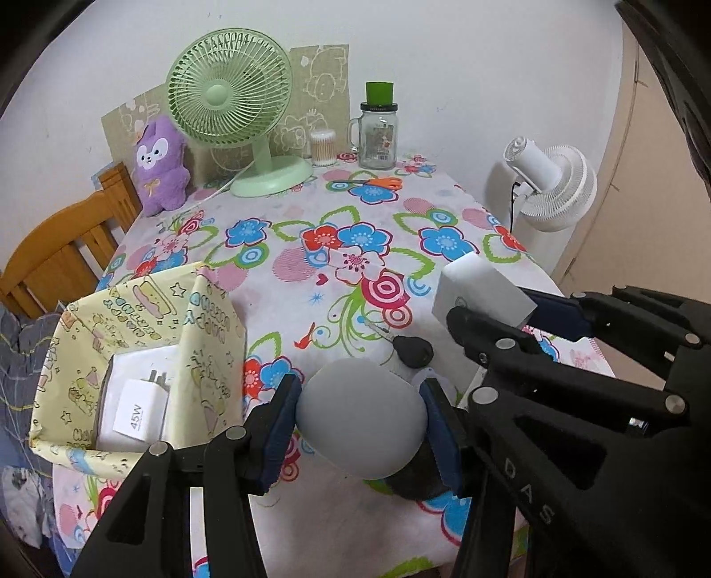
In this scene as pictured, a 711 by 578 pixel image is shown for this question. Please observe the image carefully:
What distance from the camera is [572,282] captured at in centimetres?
104.1

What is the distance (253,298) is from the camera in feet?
0.945

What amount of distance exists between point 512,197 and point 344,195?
19.41 inches

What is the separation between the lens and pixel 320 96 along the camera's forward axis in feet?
1.518

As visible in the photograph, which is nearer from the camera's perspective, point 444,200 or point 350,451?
point 350,451

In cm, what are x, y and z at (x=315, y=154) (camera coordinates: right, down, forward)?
(-9.1, -33.2, 51.0)

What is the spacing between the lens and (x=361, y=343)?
25.0cm

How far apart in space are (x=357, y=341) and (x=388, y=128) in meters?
0.423

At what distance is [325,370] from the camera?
0.114 meters

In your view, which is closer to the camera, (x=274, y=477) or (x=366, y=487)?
(x=274, y=477)

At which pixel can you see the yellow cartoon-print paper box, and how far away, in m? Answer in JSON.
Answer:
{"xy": [146, 355], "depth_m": 0.225}

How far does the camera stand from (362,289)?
0.293m

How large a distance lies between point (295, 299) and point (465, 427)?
23.7cm

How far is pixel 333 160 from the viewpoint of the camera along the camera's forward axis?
0.528 meters

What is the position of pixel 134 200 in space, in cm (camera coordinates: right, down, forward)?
(-55.3, -27.2, 46.6)

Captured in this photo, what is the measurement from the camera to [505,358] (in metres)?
0.076

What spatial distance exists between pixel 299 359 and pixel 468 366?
15.4 centimetres

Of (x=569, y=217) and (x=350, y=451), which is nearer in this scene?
(x=350, y=451)
